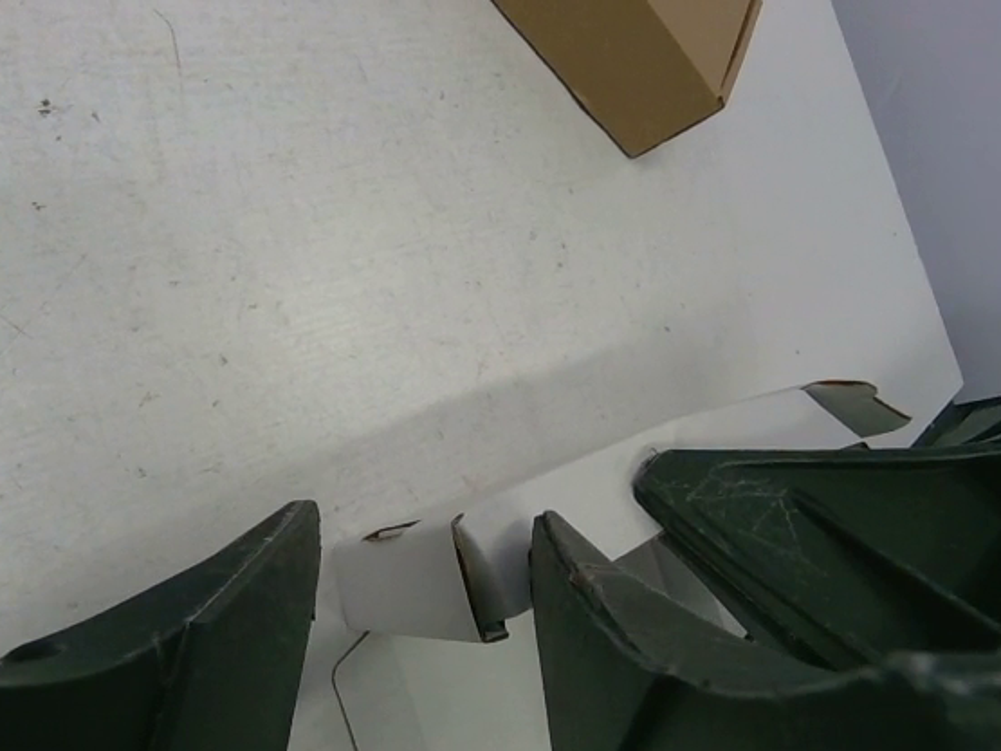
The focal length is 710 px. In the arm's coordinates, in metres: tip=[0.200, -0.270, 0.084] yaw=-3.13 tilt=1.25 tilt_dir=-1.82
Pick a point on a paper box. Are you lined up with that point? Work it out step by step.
Paper box: pixel (442, 573)
Where the gripper would land if lowered vertically: (281, 553)
Error right in the picture: about 0.009 m
Error up in the picture: about -0.010 m
Picture right, in the arm's axes = (cos(yaw), sin(yaw)) = (cos(-3.13), sin(-3.13)) = (-1.000, -0.012)
Picture up, in the arm's axes = (-sin(yaw), cos(yaw)) = (0.012, -1.000)
Move = error right * picture right + error up * picture up = 0.009 * (-1.000, -0.012) + (-0.010) * (0.012, -1.000) = (-0.009, 0.010) m
Goal = tip + move = (0.200, -0.270) + (-0.009, 0.010) = (0.191, -0.260) m
Length of the move = sqrt((-0.009)^2 + 0.010^2) = 0.013 m
Lined up (within 0.02 m)? 0.013 < 0.02, so yes
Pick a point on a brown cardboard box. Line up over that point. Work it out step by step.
Brown cardboard box: pixel (648, 64)
Where the gripper would land if lowered vertically: (281, 553)
Error right in the picture: about 0.129 m
Error up in the picture: about 0.213 m
Picture right, in the arm's axes = (cos(yaw), sin(yaw)) = (cos(-3.13), sin(-3.13)) = (-1.000, -0.012)
Picture up, in the arm's axes = (-sin(yaw), cos(yaw)) = (0.012, -1.000)
Move = error right * picture right + error up * picture up = 0.129 * (-1.000, -0.012) + 0.213 * (0.012, -1.000) = (-0.126, -0.215) m
Goal = tip + move = (0.200, -0.270) + (-0.126, -0.215) = (0.074, -0.485) m
Length of the move = sqrt((-0.126)^2 + (-0.215)^2) = 0.249 m
Lined up before the move (within 0.02 m)? 0.249 >= 0.02, so no
